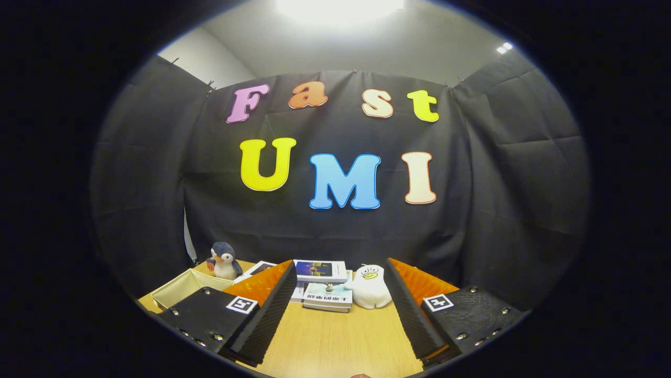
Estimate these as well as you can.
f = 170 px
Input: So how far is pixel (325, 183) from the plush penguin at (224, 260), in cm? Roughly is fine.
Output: 65 cm
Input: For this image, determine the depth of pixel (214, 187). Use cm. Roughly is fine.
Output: 88 cm
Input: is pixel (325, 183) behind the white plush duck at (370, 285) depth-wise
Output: yes
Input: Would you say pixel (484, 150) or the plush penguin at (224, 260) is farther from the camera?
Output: pixel (484, 150)
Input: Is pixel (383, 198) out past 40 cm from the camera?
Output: yes
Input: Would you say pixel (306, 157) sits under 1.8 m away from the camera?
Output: yes
